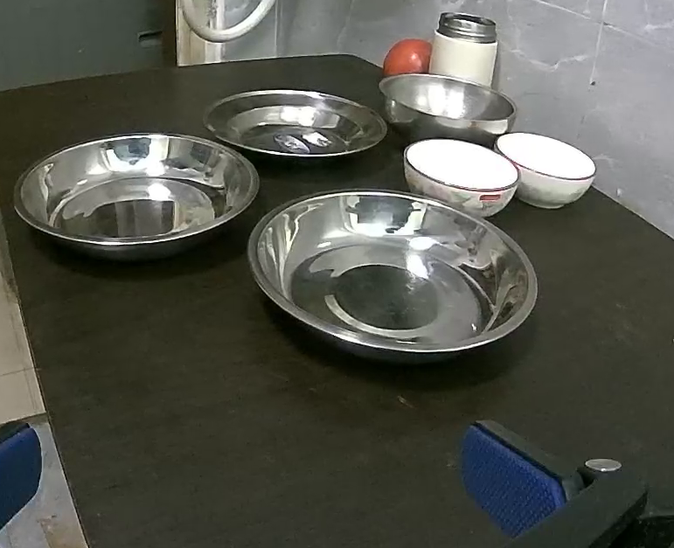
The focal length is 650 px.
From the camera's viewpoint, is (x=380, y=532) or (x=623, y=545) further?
(x=380, y=532)

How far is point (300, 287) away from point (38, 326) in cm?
14.8

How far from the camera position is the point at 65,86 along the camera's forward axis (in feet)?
2.133

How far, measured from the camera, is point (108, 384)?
0.300 m

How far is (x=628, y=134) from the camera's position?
1.719ft

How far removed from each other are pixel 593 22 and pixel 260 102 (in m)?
0.317

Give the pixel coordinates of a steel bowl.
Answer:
(448, 107)

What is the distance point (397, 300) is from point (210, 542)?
0.187 meters

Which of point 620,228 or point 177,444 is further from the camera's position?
point 620,228

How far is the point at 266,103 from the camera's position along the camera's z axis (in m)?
0.595

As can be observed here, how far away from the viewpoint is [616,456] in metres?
0.293

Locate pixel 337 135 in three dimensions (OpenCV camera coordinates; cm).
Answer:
(0.1, -12.3, 57.9)

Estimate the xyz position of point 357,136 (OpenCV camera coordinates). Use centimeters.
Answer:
(2.0, -11.9, 56.3)

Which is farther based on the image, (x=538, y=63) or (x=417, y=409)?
(x=538, y=63)

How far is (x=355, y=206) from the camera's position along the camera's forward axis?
1.412 ft

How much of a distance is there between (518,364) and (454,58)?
0.370m

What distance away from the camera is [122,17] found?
3.990 feet

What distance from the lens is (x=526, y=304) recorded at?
0.341 m
